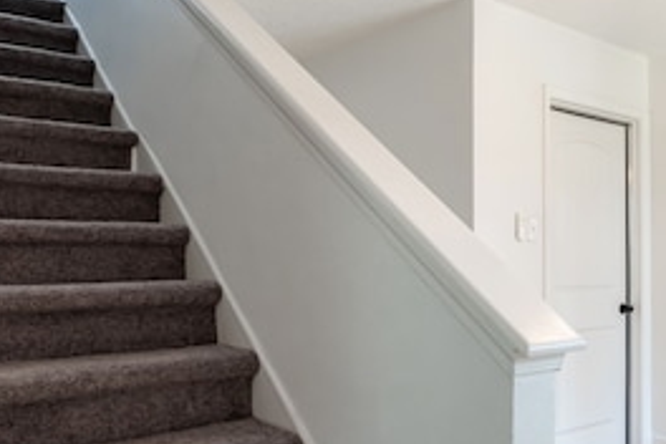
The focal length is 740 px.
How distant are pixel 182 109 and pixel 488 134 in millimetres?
1377

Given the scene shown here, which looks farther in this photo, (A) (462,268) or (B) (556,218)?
(B) (556,218)

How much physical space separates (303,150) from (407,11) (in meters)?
1.95

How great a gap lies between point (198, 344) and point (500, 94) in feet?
6.13

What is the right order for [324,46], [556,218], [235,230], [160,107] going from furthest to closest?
[324,46], [556,218], [160,107], [235,230]

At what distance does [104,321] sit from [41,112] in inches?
46.7

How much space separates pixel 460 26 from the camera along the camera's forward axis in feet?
11.2

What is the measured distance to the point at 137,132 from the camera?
2.97m

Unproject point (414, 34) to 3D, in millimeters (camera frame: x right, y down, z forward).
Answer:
(424, -919, 3705)

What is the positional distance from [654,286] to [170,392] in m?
2.98

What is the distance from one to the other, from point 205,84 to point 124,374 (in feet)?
3.16

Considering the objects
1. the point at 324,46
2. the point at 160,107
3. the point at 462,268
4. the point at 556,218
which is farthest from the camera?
the point at 324,46

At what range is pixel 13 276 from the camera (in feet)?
7.61

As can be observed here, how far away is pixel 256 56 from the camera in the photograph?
2139mm

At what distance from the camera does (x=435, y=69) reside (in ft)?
11.7

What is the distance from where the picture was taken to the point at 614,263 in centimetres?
391

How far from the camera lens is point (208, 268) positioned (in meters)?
2.41

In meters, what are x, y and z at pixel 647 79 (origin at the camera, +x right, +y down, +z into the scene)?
(1.82, -0.84, 4.08)

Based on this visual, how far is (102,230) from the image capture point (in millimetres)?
2406

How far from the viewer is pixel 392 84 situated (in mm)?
3863

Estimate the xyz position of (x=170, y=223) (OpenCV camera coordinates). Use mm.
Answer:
(-521, 13, 2679)

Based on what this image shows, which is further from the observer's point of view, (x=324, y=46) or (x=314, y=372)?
(x=324, y=46)

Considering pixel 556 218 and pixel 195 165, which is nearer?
pixel 195 165
